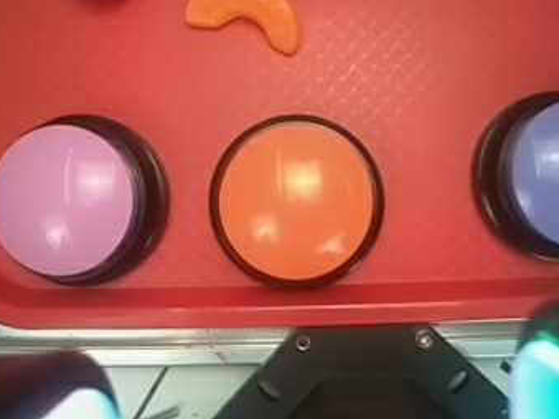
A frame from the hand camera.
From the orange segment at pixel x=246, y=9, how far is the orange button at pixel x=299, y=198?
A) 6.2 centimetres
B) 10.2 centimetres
B) 10.2 centimetres
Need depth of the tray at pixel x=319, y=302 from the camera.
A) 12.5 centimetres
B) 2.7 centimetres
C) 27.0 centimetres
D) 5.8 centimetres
C) 27.0 centimetres
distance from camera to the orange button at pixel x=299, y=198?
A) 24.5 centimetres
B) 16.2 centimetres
A) 24.5 centimetres
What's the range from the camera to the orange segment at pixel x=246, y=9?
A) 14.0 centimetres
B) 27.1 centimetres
B) 27.1 centimetres
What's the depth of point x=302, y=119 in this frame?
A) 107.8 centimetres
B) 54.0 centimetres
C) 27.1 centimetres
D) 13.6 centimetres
C) 27.1 centimetres
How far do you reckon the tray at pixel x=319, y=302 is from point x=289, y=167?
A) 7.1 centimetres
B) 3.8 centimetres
A) 7.1 centimetres
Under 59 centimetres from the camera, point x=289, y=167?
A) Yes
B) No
A) Yes
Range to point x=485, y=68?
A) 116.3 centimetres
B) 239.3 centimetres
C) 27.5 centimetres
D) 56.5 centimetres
C) 27.5 centimetres
